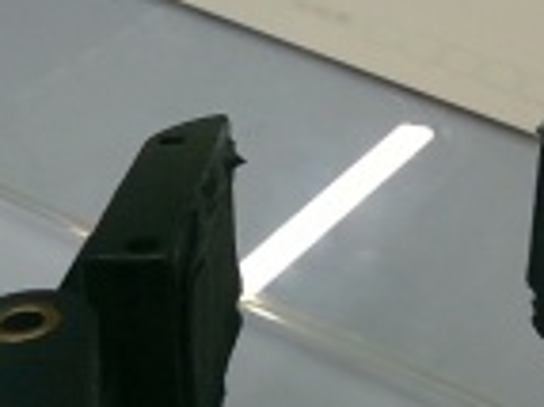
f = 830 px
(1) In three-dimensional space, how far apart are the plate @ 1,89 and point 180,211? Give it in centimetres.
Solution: 13.2 cm
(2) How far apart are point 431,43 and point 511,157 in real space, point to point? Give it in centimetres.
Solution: 4.0 cm
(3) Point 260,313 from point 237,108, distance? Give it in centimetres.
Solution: 5.6 cm
